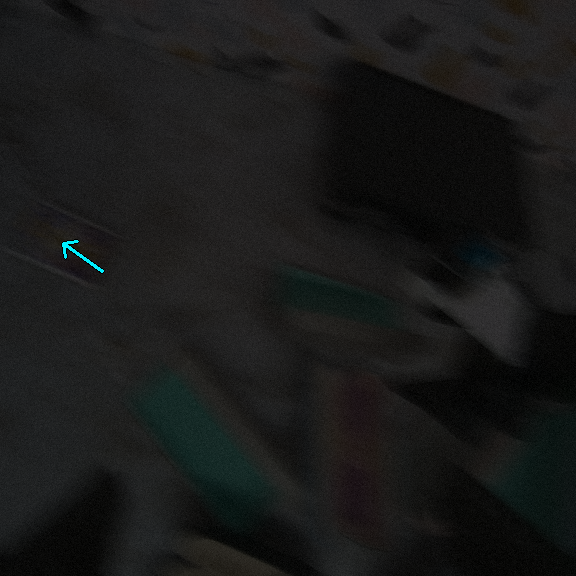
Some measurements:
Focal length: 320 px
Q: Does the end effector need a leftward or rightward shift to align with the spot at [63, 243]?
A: left
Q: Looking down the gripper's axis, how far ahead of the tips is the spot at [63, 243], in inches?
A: 9.8 inches
